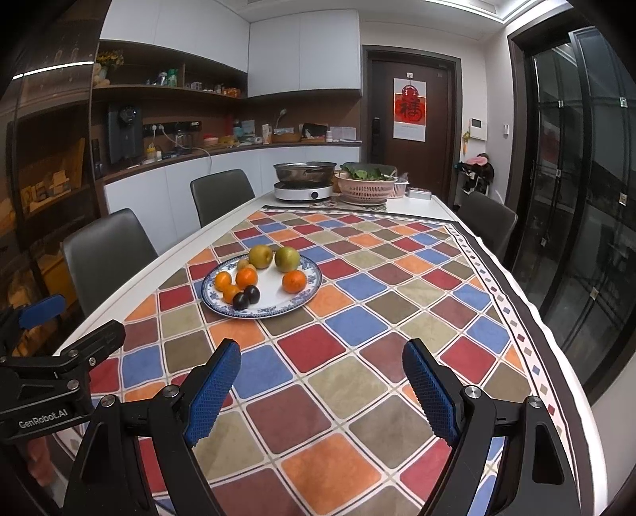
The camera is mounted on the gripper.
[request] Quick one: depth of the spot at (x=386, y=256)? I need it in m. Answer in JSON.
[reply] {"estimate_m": 0.539}
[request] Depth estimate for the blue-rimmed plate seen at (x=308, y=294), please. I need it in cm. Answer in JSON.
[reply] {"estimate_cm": 39.1}
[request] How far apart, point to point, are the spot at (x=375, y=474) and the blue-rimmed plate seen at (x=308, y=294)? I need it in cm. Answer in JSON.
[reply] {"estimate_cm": 28.2}
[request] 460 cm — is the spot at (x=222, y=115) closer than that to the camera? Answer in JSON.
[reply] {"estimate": true}
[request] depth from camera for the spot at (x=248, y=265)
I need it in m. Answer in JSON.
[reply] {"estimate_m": 0.446}
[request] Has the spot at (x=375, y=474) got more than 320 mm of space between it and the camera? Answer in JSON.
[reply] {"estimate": false}
